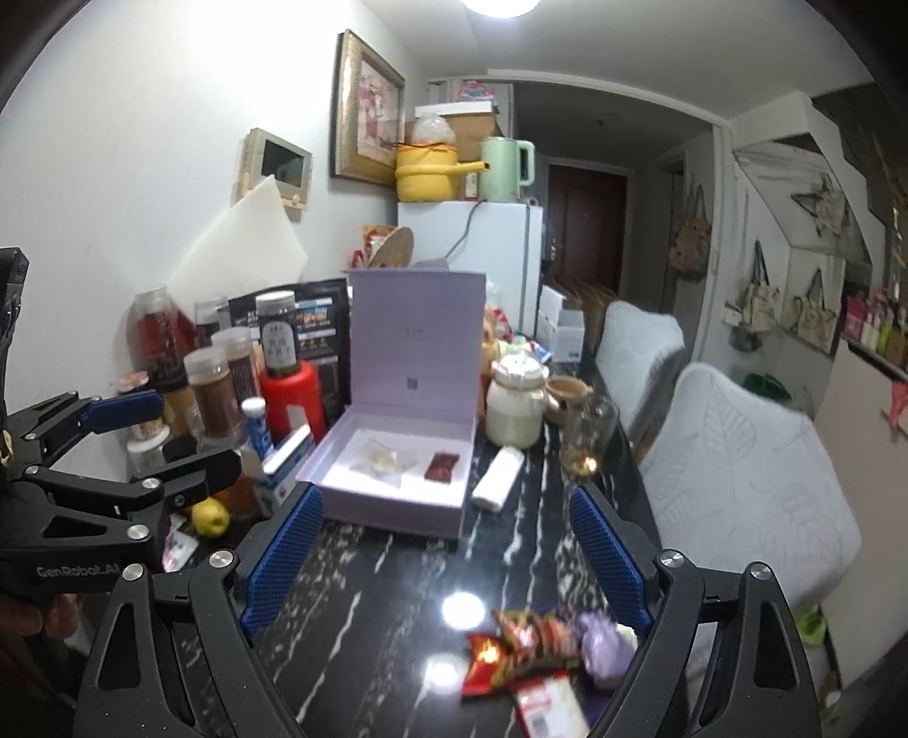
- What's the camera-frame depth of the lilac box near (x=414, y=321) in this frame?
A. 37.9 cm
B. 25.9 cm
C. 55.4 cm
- C
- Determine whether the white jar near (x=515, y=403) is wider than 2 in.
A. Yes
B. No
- A
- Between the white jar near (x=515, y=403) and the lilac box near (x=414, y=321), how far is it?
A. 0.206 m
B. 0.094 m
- A
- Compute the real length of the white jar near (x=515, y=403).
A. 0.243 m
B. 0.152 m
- B
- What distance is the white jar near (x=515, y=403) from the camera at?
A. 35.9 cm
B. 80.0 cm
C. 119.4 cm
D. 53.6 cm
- D
